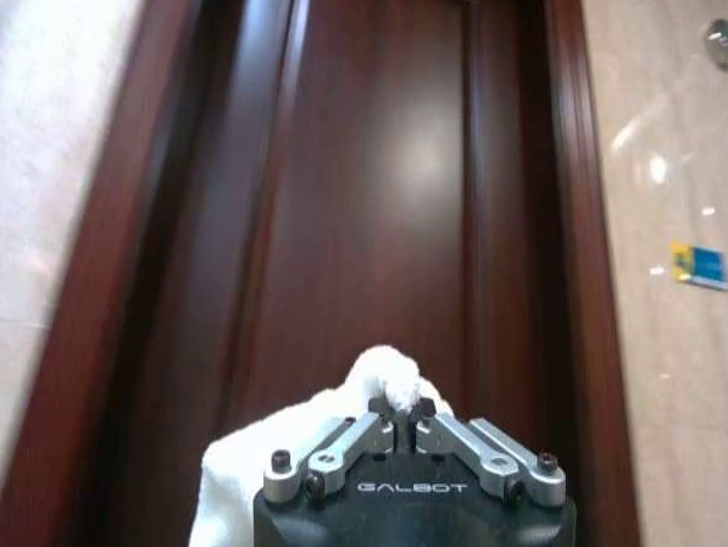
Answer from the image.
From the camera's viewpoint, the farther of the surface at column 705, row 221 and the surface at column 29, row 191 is the surface at column 705, row 221.
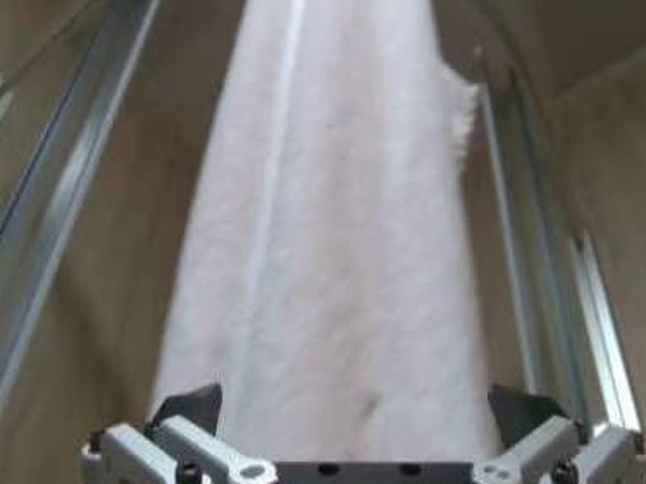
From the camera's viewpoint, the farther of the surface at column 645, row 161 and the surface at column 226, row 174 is the surface at column 645, row 161.
